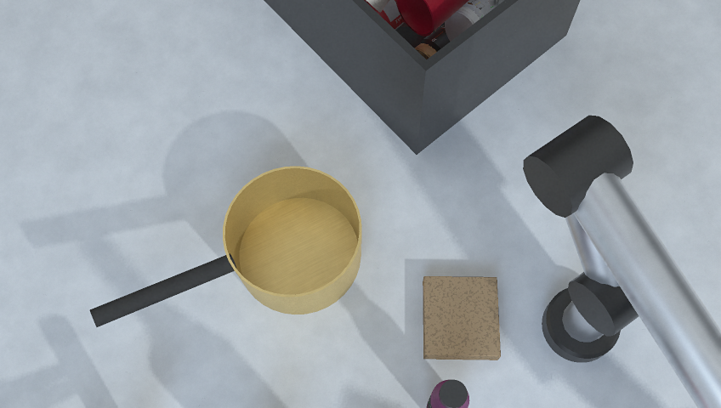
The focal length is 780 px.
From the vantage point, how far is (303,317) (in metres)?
1.003

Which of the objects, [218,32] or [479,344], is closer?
[479,344]

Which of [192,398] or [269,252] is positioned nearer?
[192,398]

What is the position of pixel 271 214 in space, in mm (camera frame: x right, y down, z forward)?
(-120, 14, 1053)

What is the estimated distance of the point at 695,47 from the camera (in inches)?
45.06

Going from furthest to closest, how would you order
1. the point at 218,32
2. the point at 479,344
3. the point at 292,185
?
the point at 218,32
the point at 292,185
the point at 479,344

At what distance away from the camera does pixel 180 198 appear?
106.9cm

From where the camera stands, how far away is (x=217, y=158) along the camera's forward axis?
42.93 inches

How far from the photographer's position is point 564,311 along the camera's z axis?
0.961 m

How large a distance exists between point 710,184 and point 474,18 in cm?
39.9

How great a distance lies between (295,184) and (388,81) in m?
0.182

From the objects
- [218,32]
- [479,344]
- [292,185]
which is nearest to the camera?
[479,344]

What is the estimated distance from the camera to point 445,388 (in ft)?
2.753

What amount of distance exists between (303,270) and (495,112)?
35.6 cm

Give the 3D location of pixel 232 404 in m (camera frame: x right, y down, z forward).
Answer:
(-0.158, 0.248, 0.963)

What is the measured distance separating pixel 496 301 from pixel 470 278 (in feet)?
0.141

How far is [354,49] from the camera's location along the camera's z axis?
101.7cm

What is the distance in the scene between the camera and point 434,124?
1.041 m

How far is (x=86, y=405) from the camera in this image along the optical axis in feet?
3.168

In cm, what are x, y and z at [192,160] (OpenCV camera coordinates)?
(-23.5, -6.1, 109.0)

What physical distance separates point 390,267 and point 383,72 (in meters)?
0.254

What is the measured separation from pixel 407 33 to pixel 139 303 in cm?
55.7
